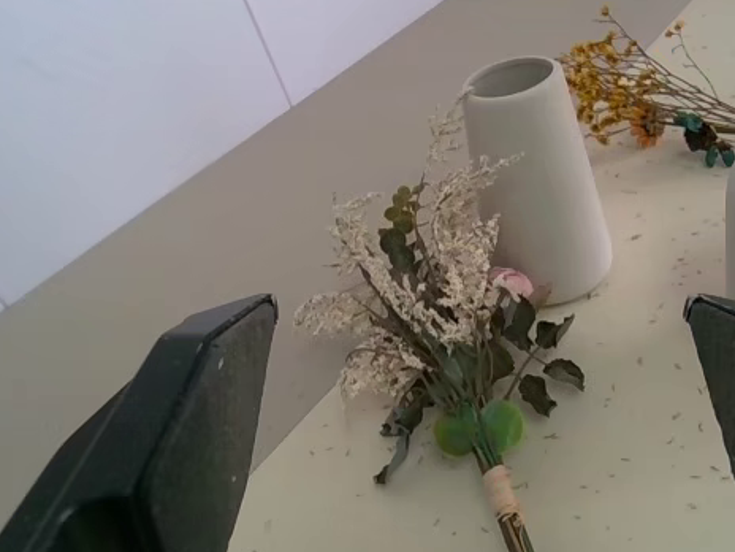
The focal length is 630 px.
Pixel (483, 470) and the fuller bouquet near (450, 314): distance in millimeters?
83 millimeters
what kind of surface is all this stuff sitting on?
a pale surface scattered with small plant debris
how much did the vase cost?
Can't tell the vase's price from a photo.
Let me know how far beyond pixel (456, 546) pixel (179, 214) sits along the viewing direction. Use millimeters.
391 millimeters
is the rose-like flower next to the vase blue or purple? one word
Pink
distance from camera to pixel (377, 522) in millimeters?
322 millimeters
